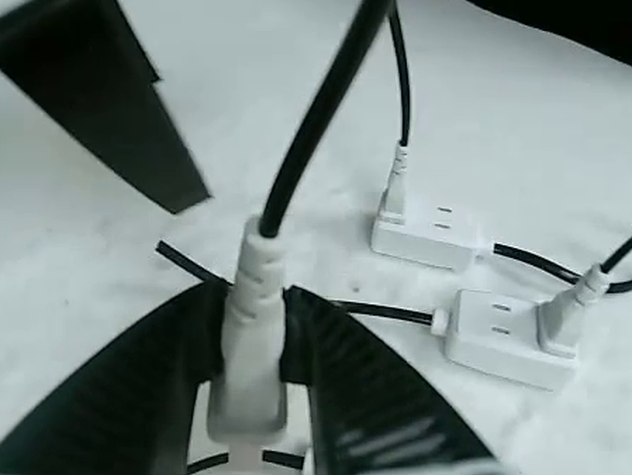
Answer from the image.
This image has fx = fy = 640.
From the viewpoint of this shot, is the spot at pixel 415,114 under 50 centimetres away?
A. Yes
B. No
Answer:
A. Yes
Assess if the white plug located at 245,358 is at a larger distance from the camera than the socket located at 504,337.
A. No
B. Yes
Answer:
A. No
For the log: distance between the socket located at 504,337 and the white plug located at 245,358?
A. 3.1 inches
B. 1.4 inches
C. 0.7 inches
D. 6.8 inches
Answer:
D. 6.8 inches
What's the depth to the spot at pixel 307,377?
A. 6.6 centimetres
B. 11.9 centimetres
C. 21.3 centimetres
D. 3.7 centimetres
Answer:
B. 11.9 centimetres
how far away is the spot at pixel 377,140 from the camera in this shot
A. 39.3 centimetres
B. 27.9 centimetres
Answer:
A. 39.3 centimetres
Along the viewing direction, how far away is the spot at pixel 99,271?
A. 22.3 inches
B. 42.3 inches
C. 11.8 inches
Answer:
C. 11.8 inches
